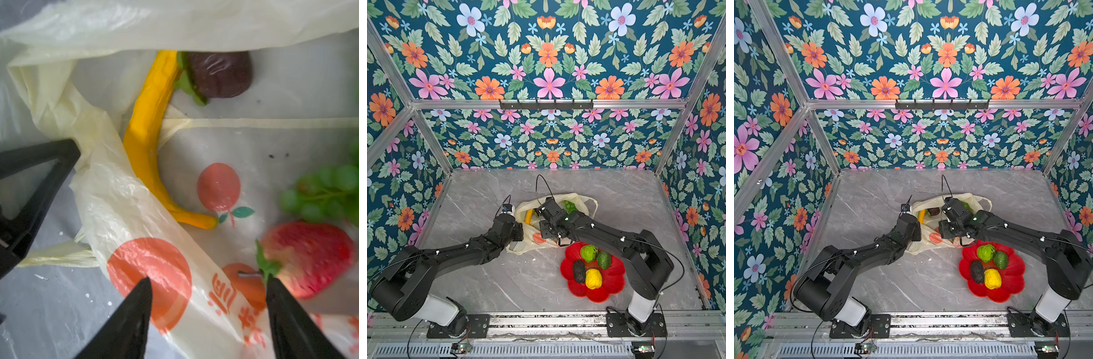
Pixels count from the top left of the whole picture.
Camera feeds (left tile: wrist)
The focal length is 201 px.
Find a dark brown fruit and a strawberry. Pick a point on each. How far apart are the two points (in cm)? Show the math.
Dark brown fruit: at (220, 74), depth ≈ 16.1 cm
Strawberry: at (311, 254), depth ≈ 14.2 cm
Gap in the image plane ≈ 14.2 cm
Depth gap = 16.1 − 14.2 = 1.9 cm
Straight-line distance = √(gap in the image plane² + depth gap²) = √(14.2² + 1.9²) = 14.3 cm
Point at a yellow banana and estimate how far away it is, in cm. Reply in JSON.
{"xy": [146, 133], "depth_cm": 18.8}
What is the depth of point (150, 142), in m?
0.193
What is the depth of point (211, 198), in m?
0.197
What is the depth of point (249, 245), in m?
0.188
